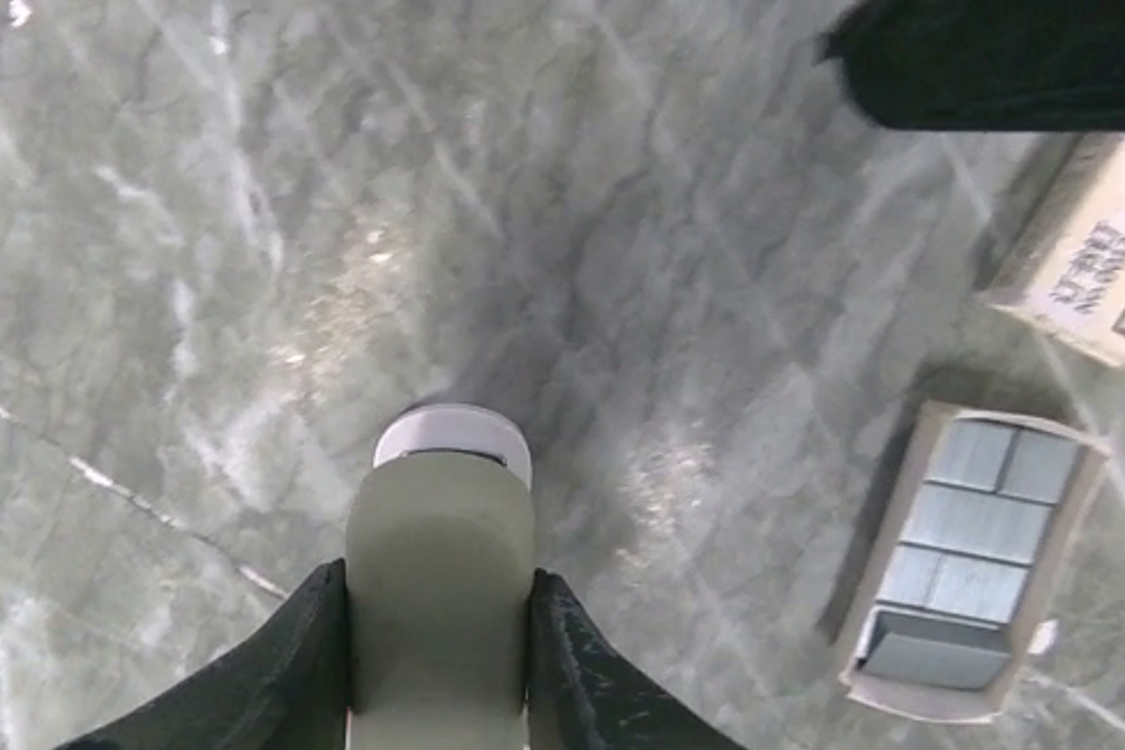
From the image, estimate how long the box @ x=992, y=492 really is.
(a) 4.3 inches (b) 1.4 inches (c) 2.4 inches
c
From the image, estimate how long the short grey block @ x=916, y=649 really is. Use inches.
1.0 inches
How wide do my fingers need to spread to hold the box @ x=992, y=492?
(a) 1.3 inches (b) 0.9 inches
a
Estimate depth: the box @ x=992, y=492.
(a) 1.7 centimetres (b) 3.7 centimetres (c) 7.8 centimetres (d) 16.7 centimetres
d
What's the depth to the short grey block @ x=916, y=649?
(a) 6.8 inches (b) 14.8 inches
a
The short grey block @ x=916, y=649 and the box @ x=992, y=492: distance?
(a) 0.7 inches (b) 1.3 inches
b
